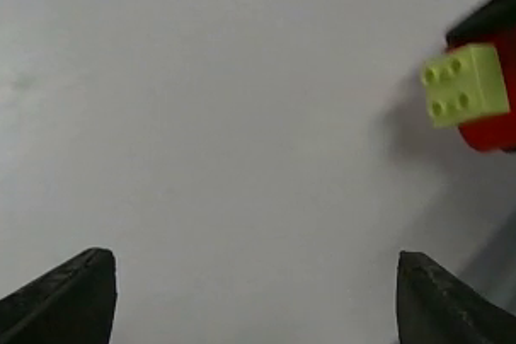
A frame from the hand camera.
Question: What depth does the camera see the yellow-green lego at in cm? Just the number.
Answer: 30.6

Question: Would the yellow-green lego go between two walls 1.6 centimetres apart? Yes or no?
Answer: no

